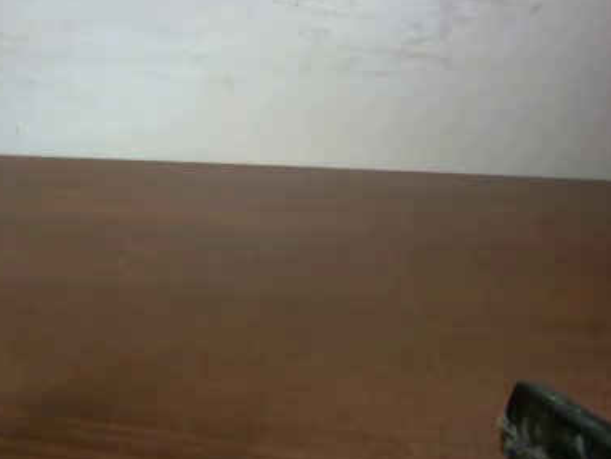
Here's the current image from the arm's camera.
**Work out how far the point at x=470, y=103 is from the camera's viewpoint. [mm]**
590 mm, roughly.

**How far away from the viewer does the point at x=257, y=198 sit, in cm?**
Somewhere near 55.3 cm.

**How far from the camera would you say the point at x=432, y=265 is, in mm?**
I'd estimate 461 mm.

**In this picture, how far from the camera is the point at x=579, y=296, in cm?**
Its depth is about 43.5 cm.

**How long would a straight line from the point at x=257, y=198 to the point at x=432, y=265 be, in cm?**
19.5 cm or so.

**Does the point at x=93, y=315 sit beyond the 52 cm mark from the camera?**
no

